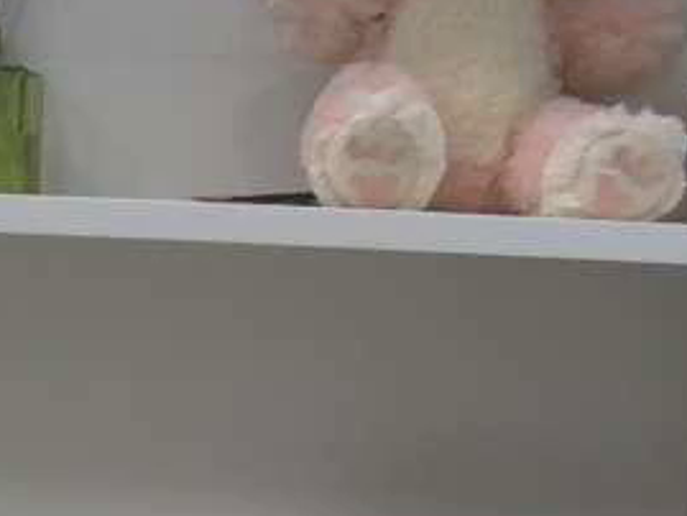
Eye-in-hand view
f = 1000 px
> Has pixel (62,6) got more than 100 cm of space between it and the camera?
No.
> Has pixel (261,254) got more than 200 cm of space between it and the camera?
No.
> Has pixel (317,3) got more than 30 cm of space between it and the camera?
Yes.
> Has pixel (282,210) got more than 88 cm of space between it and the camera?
No.
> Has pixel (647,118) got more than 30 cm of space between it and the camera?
Yes.
